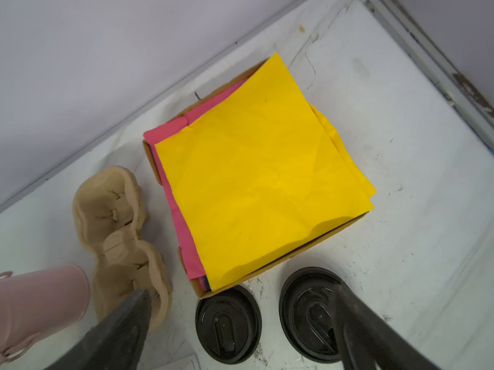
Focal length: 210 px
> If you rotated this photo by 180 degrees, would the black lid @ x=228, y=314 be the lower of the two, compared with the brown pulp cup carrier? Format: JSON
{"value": "no"}
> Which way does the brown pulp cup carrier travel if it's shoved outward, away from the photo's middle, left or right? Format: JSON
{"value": "left"}
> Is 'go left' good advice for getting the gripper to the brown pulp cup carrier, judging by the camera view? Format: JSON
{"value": "yes"}
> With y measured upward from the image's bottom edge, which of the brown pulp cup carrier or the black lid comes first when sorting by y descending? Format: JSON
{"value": "the brown pulp cup carrier"}
